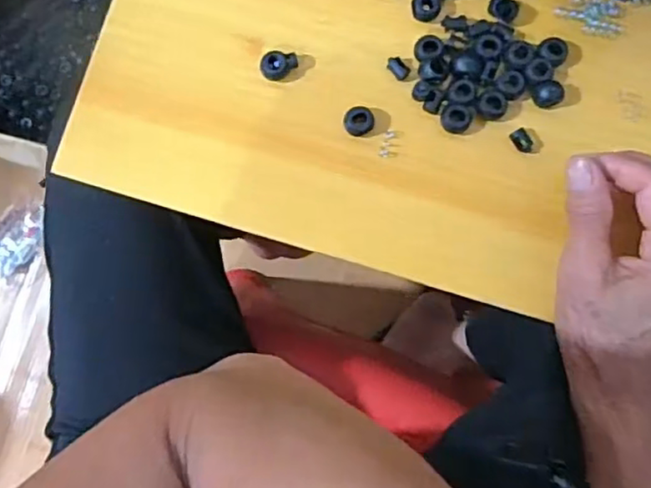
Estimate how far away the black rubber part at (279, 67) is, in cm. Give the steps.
Edge pixels: (259, 65), (298, 65)
Real size ≈ 2.3 cm
Apparent size = 298 − 259 = 39 px
Focal length ≈ 620 px
Distance = focal length × real size ÷ apparent size = 620 × 2.3 ÷ 39 = 36.6 cm
